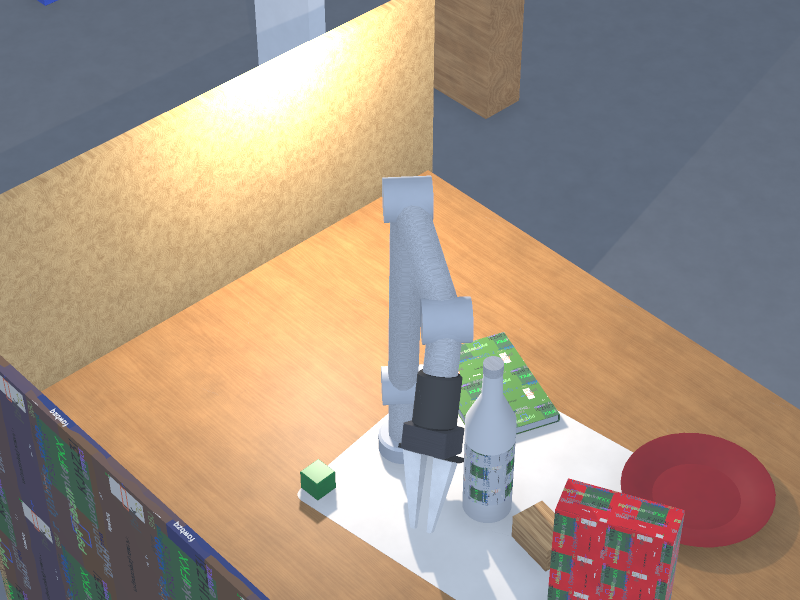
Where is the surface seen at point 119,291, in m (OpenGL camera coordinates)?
(-0.465, 0.014, -2.876)

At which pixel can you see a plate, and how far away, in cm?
(703, 486), 269.8 cm

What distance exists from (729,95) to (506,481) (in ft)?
8.36

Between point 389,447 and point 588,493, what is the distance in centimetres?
43.4

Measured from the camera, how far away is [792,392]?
3989 mm

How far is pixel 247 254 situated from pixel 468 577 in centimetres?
78.8

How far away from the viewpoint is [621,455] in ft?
9.03

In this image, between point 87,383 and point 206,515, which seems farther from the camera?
point 87,383

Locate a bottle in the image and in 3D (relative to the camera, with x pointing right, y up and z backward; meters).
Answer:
(489, 449), at (0.131, -0.219, -2.541)

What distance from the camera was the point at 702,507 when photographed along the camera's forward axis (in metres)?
2.67

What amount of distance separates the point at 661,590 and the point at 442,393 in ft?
1.46

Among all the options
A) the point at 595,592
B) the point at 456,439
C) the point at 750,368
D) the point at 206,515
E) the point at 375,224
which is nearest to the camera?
the point at 456,439

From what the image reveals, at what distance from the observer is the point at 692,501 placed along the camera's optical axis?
267.5 cm

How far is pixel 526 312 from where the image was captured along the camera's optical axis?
118.43 inches

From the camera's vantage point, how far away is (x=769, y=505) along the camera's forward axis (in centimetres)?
264.7

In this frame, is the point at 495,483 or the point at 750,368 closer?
the point at 495,483

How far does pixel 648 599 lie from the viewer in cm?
241.6

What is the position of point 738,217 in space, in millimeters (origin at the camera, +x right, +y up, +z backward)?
(872, 213, -4469)

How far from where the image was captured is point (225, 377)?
113.72 inches
